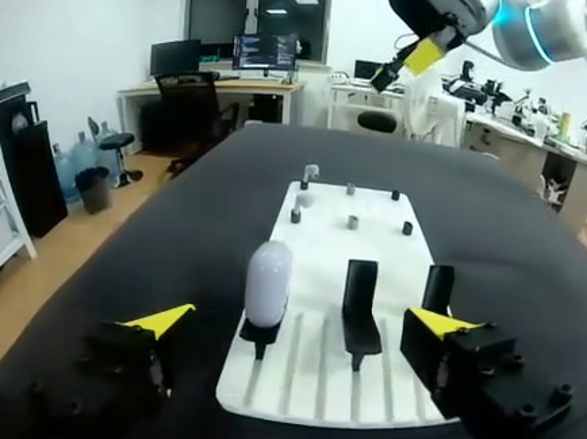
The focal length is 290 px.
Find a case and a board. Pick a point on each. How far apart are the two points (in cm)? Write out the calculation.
Case: pixel (268, 281), depth ~ 15.4 cm
Board: pixel (319, 396), depth ~ 13.4 cm
Offset across the image ~ 7.1 cm
Depth offset = 15.4 - 13.4 = 2.0 cm
Total distance = sqrt(offset across the image**2 + depth offset**2) = sqrt(7.1**2 + 2.0**2) = 7.4 cm
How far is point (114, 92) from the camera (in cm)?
209.7
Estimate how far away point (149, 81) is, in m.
2.459
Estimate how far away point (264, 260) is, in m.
0.158
